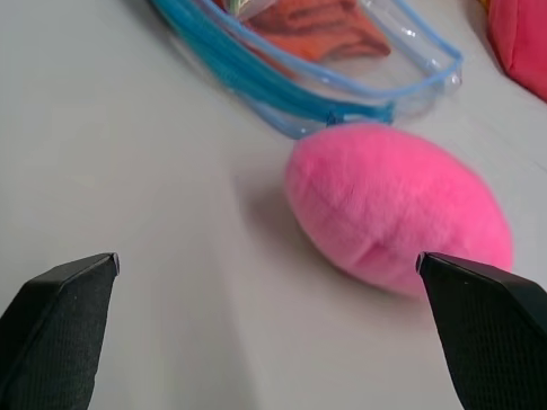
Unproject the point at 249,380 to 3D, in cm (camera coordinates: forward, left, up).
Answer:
(16.0, 0.9, -6.4)

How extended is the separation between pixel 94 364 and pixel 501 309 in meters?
0.07

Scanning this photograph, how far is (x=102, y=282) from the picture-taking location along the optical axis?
0.09 m

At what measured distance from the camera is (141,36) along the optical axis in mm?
266

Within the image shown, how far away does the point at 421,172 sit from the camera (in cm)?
17.2

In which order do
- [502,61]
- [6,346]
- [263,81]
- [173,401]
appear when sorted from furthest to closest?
[502,61] → [263,81] → [173,401] → [6,346]

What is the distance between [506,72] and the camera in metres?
0.47

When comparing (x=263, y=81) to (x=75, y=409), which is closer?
(x=75, y=409)

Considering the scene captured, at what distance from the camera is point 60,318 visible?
2.62 inches

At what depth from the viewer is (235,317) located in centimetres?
17.4

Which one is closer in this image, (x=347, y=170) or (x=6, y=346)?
(x=6, y=346)

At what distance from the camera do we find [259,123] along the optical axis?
10.04 inches

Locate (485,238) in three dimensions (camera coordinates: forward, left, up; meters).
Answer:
(0.167, -0.076, -0.012)

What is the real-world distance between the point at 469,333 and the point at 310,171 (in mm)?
100

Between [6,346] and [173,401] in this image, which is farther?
[173,401]

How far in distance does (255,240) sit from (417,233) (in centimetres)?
7.1

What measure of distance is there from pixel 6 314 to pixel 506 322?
78mm

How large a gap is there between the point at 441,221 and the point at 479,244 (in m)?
0.02

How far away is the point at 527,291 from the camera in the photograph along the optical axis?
0.07 m

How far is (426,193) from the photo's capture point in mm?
167

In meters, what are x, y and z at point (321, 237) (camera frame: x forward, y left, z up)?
(0.176, -0.019, -0.013)

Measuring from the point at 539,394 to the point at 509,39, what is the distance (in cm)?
48.8

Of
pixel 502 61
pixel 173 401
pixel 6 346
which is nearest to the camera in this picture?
pixel 6 346
